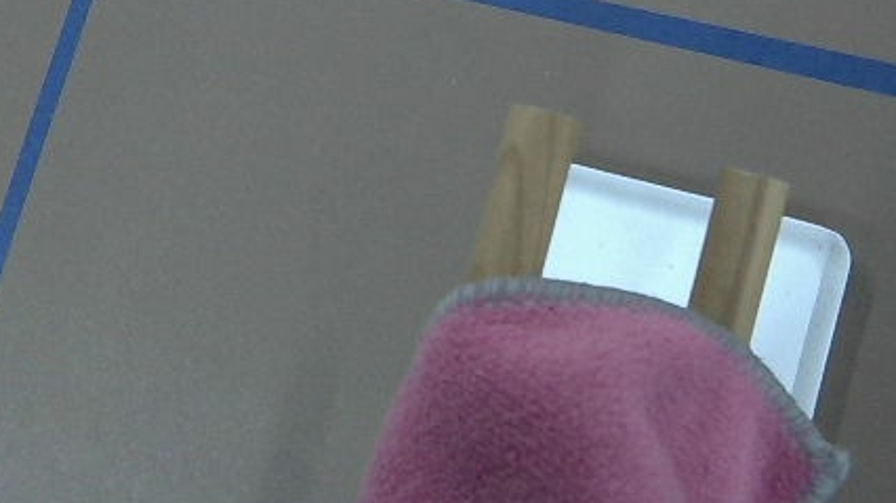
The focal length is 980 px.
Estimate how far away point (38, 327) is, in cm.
38.4
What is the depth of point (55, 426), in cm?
37.5
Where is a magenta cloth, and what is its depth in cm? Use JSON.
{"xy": [594, 464], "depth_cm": 16.6}
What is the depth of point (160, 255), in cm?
37.2
